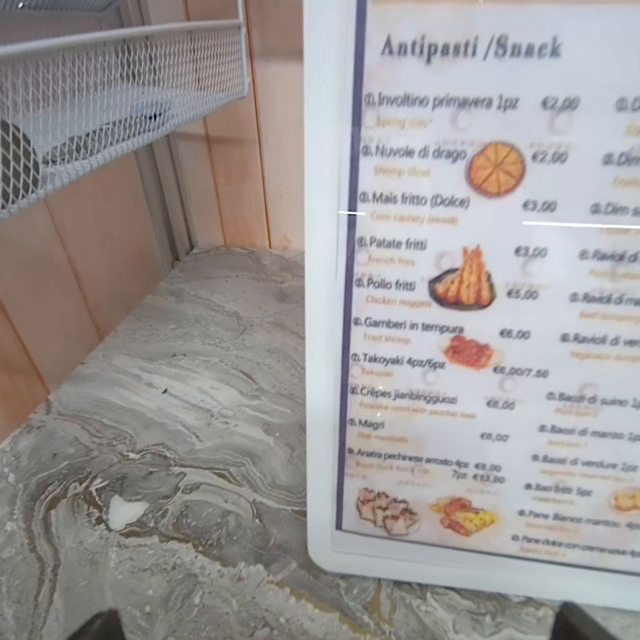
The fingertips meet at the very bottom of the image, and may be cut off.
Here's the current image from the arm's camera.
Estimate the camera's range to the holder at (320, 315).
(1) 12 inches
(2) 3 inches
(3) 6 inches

3

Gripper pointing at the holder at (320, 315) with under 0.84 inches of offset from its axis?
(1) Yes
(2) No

2

